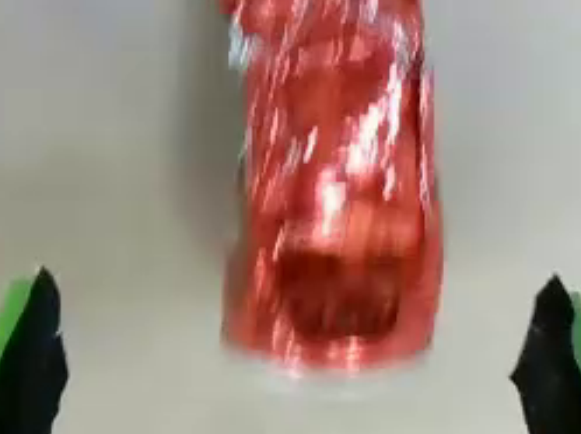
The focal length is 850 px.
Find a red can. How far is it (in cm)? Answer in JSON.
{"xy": [327, 66], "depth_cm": 17.1}
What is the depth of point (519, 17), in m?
0.21
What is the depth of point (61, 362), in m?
0.14
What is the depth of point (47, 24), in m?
0.20
